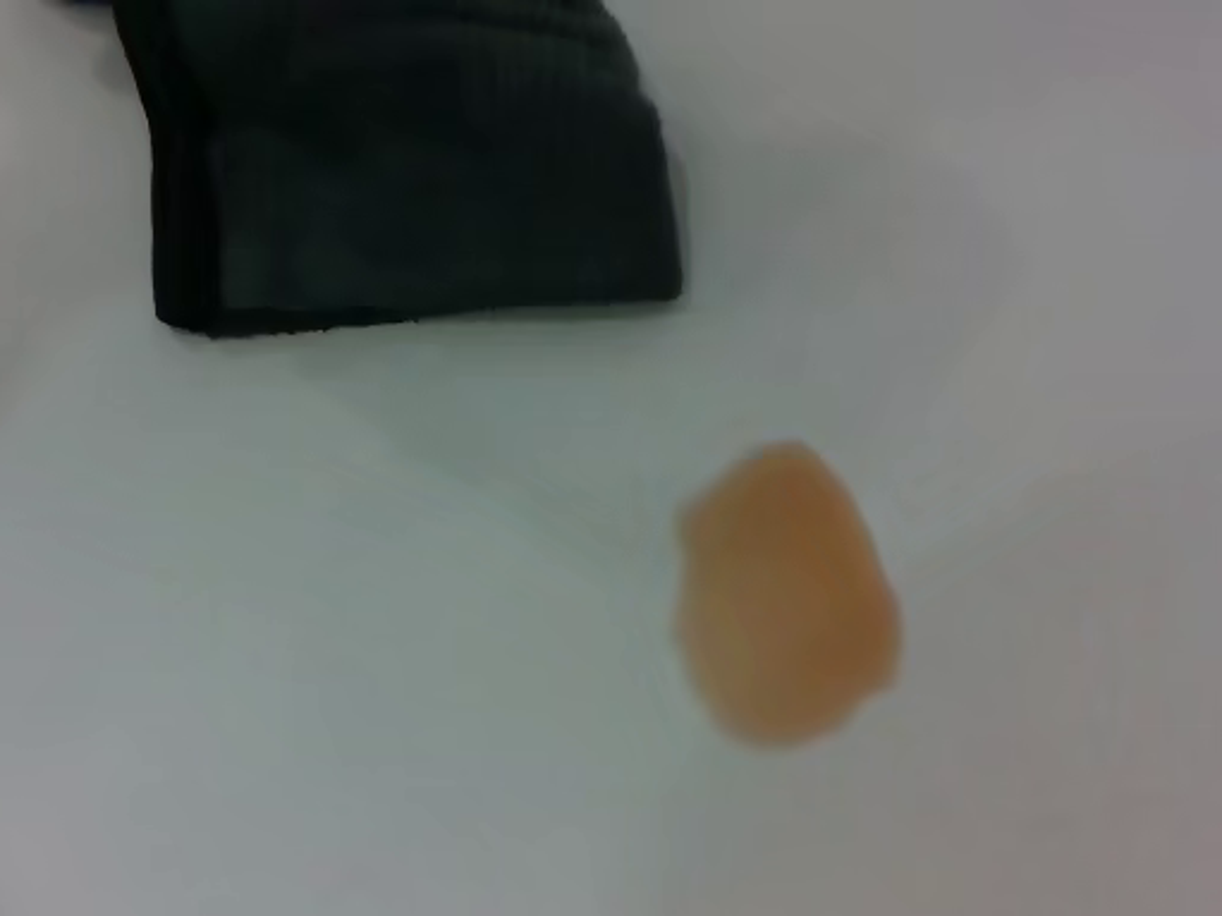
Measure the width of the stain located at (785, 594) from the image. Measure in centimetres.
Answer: 3.8 centimetres, roughly.
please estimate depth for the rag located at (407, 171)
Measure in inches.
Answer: About 11.2 inches from the camera.
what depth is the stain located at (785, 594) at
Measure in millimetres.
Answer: Depth: 252 millimetres.
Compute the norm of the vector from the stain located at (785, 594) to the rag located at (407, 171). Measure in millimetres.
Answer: Somewhere around 112 millimetres.
